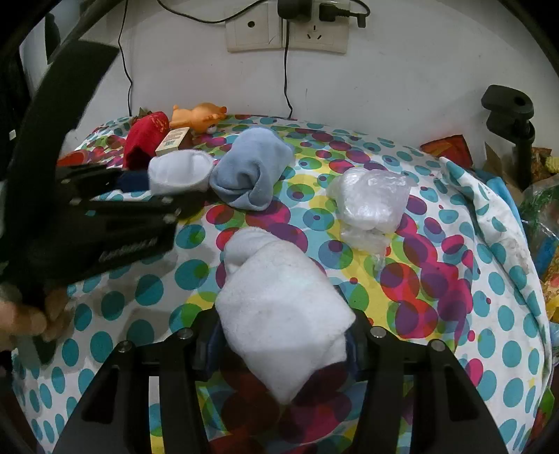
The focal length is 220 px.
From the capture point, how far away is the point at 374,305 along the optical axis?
0.12 m

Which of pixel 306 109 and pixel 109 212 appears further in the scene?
pixel 306 109

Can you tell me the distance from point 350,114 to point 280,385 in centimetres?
31.7

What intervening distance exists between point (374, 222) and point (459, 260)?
8.0 cm

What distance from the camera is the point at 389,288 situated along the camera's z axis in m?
0.13

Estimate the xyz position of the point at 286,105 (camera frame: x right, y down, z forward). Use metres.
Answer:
(0.012, -0.198, 0.282)

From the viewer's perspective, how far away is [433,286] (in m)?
0.12

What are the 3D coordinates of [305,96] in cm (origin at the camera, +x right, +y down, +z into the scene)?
(3.9, -20.3, 26.2)

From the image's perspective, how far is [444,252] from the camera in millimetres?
140

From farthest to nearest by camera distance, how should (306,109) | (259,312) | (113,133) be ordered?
(113,133) > (306,109) > (259,312)

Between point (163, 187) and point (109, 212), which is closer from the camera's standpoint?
point (109, 212)

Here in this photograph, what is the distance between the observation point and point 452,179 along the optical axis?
0.18 meters

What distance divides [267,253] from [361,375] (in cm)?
6.2

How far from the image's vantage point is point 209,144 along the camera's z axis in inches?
9.98

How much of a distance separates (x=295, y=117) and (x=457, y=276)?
0.968 feet

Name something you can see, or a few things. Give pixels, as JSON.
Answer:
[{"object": "spotted cloth", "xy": [489, 381]}, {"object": "clear plastic bag", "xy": [370, 203]}]

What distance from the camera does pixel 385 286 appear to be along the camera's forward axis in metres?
0.13

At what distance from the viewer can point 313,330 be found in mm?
69
